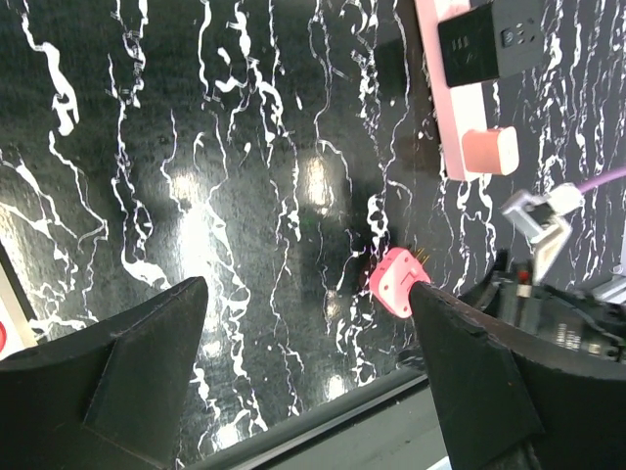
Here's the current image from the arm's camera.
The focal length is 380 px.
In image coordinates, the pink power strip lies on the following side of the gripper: right.
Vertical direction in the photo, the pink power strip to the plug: down.
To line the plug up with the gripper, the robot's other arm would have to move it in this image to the left.
